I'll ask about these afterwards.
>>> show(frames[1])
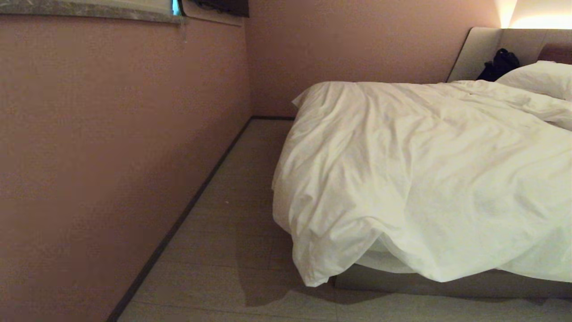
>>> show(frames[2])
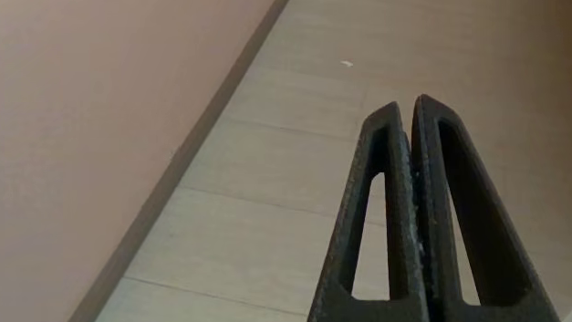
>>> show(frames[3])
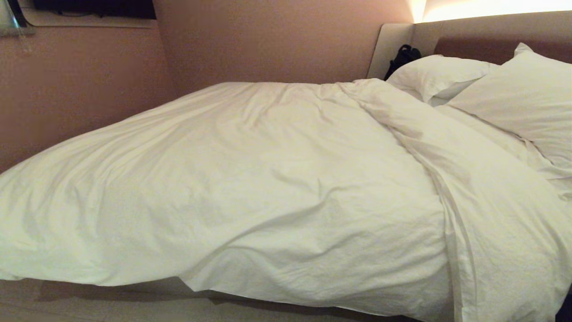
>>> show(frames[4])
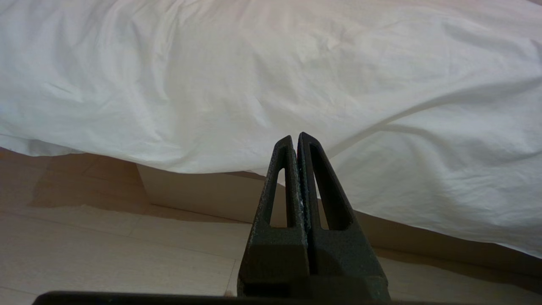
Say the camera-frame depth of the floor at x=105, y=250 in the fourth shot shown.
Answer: I'd estimate 32.5 inches.
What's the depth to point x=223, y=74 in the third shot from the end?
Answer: The depth is 48.2 inches.
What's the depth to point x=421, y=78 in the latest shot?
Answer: Maybe 17.7 inches.
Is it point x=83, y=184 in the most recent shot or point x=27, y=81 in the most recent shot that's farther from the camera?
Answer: The more distant is point x=83, y=184 in the most recent shot.
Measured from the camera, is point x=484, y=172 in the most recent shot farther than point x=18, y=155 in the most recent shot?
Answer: No.
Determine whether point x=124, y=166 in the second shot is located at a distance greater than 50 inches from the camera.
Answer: No.
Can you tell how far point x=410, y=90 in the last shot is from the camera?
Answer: 17.6 inches or so.
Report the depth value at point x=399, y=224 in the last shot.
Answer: That's 30.7 inches.
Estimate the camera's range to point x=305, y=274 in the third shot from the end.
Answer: About 36.8 inches.
